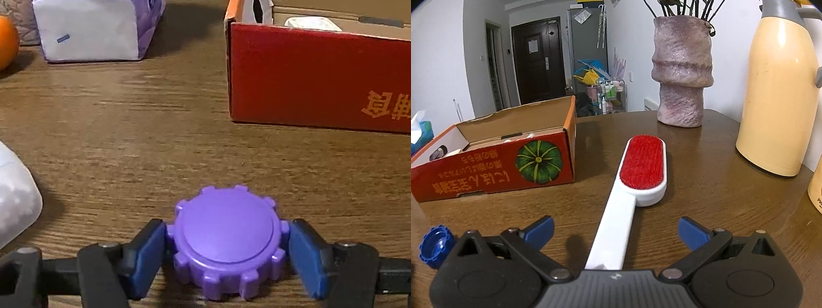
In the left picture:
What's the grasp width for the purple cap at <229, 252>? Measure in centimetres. I'd say 4.3 cm.
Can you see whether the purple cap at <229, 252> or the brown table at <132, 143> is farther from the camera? The brown table is farther.
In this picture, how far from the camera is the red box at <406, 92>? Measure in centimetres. Roughly 21.8 cm from the viewpoint.
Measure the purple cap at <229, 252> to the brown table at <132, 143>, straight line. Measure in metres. Roughly 0.122 m.
